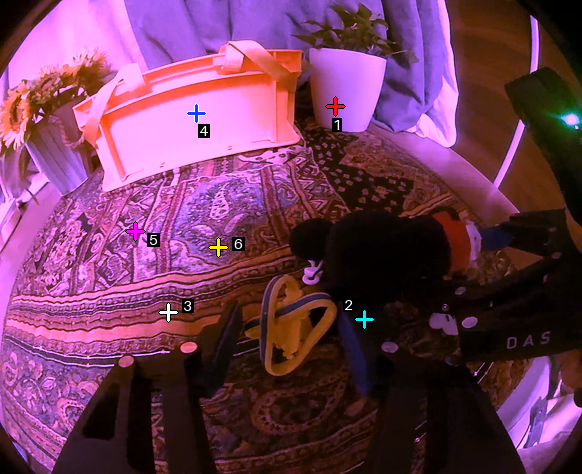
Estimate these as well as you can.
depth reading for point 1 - 33 cm.
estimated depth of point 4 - 22 cm.
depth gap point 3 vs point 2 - 4 cm.
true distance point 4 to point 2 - 27 cm.
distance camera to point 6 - 17 cm.
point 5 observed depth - 19 cm.
